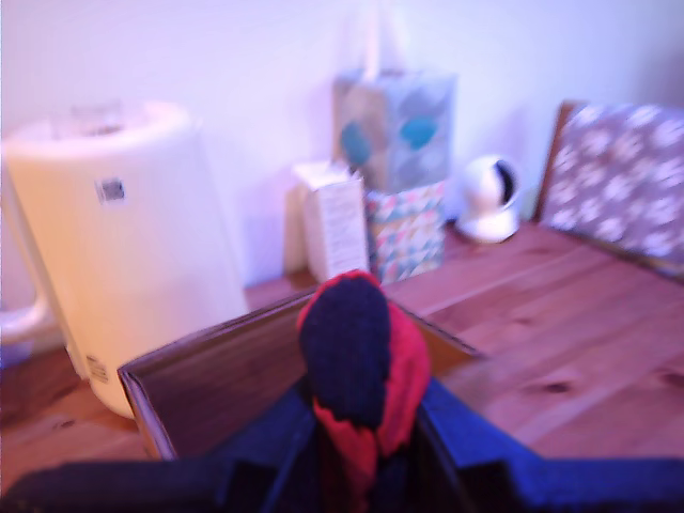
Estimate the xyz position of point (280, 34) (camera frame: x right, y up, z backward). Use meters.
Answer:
(-0.068, 0.237, -0.508)

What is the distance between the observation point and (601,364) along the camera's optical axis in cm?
45.8

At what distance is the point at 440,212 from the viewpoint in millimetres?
587

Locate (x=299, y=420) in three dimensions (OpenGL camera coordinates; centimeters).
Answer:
(-0.8, -3.0, -9.0)

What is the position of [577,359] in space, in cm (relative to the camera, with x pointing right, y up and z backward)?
(22.4, -9.5, -46.6)

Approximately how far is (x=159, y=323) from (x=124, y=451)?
0.134m

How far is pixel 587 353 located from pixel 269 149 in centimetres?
39.8

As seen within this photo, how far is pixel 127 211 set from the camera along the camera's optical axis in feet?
1.062

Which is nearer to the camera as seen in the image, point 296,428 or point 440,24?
point 296,428

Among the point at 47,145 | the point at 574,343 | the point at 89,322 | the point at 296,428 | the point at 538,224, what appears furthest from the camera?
the point at 538,224

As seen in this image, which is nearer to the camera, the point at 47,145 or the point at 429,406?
the point at 429,406

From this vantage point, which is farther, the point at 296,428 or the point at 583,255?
the point at 583,255

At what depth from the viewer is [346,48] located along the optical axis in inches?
21.54

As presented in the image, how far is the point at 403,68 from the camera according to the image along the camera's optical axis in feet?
1.882

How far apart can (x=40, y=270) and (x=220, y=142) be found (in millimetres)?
229

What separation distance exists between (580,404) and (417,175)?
284 millimetres

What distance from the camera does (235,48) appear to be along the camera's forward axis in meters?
0.494

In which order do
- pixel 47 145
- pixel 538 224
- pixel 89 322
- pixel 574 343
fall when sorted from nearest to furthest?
1. pixel 47 145
2. pixel 89 322
3. pixel 574 343
4. pixel 538 224

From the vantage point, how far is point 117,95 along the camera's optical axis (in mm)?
463

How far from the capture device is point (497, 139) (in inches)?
28.15

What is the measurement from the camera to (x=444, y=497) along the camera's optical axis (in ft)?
0.257

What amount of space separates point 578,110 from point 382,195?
0.977 ft

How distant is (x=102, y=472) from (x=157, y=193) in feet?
0.988
